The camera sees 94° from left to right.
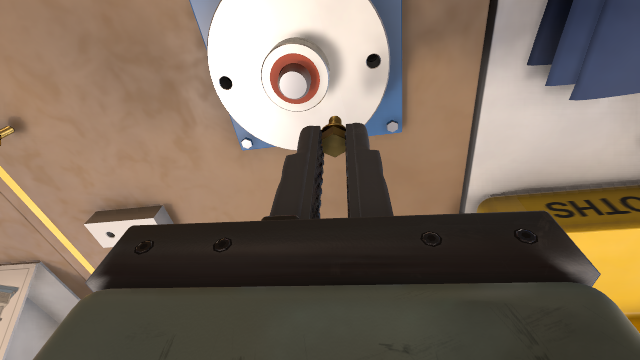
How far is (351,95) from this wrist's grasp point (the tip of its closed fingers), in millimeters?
64

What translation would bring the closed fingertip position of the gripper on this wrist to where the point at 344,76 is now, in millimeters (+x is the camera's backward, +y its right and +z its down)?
(-42, 9, -49)

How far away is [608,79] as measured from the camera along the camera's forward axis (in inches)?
8.69

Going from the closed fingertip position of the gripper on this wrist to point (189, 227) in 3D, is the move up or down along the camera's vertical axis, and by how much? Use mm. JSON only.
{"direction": "down", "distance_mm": 34}

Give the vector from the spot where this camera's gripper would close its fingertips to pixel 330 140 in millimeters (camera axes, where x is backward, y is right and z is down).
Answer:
(7, -2, 1)

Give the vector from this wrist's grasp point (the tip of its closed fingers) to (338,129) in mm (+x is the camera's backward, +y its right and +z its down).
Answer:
(4, 2, -6)

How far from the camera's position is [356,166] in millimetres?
120

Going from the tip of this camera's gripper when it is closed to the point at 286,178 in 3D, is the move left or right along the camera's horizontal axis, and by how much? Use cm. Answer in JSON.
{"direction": "left", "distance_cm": 2.1}

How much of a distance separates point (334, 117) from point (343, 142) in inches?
1.08

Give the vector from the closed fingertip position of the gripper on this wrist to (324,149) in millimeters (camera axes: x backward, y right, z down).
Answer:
(4, -5, 5)

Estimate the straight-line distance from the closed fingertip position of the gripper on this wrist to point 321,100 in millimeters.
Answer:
49

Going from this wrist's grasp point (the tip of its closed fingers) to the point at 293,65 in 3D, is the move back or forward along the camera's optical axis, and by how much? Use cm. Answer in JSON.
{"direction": "forward", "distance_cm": 2.0}

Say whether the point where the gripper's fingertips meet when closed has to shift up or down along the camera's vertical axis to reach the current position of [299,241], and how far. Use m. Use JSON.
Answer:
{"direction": "down", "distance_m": 0.036}

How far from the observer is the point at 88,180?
0.335m

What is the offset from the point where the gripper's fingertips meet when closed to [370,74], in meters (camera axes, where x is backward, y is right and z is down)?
(-0.040, 0.026, -0.050)

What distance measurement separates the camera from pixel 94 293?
2.61 inches

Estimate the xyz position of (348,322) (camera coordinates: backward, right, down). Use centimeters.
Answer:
(-5.5, 0.5, 2.6)

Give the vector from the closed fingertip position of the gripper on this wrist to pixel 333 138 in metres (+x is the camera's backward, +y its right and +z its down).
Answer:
(0.008, -0.001, 0.000)
